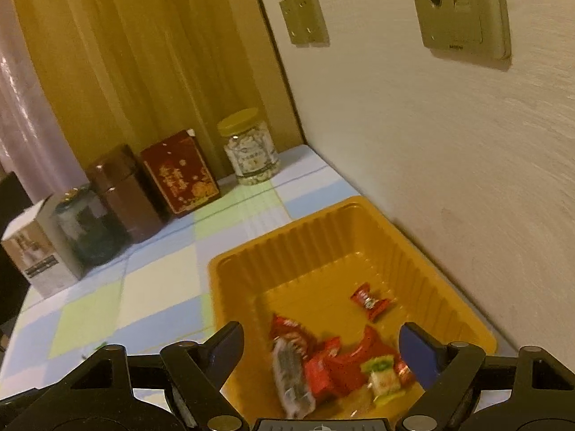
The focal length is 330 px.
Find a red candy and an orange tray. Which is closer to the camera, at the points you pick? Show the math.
Red candy: at (375, 306), depth ≈ 35.0 cm
Orange tray: at (301, 272), depth ≈ 43.2 cm
Compare the depths: 35.0 < 43.2
Closer to the camera: red candy
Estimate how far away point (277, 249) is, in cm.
41.3
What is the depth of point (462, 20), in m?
0.161
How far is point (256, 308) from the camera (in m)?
0.408
